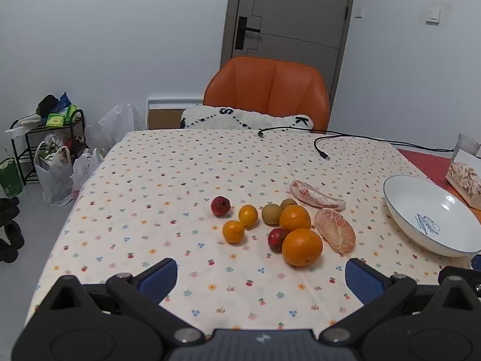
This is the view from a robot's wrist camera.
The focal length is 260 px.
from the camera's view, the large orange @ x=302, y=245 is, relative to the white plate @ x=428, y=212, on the left.
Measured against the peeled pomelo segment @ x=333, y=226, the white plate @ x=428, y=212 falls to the right in the image.
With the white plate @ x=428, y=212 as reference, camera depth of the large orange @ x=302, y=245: closer.
